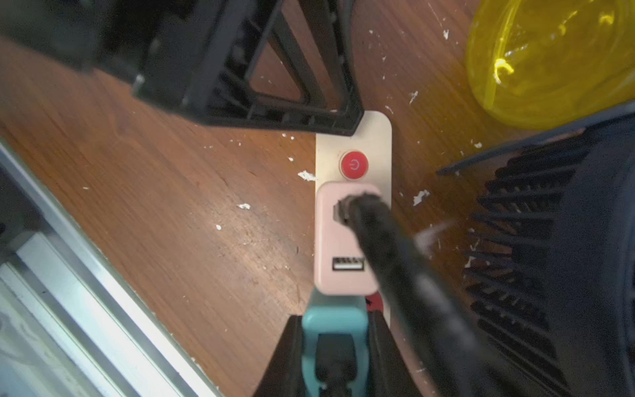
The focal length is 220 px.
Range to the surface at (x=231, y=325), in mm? The depth is 148 millimeters.
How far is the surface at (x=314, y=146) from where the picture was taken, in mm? Around 144 millimeters.
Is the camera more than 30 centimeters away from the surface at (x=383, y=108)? no
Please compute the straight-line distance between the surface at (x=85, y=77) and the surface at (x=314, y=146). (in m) roughly 0.154 meters
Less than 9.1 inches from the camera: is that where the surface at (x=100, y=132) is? yes
